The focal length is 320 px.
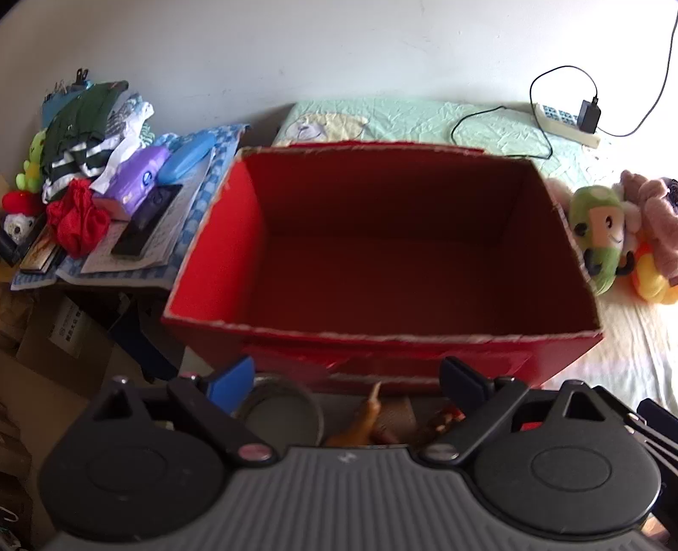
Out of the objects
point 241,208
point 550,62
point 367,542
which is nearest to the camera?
point 367,542

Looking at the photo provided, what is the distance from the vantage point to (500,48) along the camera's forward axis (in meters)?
0.540

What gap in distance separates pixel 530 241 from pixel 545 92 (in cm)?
68.7

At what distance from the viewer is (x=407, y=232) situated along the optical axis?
354 millimetres

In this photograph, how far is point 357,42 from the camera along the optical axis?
1.761ft

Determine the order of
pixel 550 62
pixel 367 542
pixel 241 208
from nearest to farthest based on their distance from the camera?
pixel 367 542
pixel 241 208
pixel 550 62

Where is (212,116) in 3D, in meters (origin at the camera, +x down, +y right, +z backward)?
(-0.362, -0.289, -0.621)

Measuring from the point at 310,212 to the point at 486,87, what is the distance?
626 mm

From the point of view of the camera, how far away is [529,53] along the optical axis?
54.0 centimetres

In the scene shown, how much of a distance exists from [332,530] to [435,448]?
3.2cm

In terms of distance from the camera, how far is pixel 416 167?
11.50 inches

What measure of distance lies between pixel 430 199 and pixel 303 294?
6.45 inches

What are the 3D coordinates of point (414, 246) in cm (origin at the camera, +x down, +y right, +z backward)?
(-3.3, 8.5, -35.5)

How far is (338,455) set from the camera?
60 millimetres

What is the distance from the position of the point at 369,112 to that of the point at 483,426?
689mm

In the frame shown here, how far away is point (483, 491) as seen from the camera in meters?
0.045

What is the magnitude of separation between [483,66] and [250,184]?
650 millimetres

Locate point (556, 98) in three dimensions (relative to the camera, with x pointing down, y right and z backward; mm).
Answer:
(-502, 602, -631)

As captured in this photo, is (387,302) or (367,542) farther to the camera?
(387,302)

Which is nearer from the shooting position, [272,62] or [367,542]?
[367,542]

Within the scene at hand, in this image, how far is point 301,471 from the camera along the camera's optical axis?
0.054 metres

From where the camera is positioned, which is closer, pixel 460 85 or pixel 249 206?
pixel 249 206

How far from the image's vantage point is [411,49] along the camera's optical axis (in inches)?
21.81
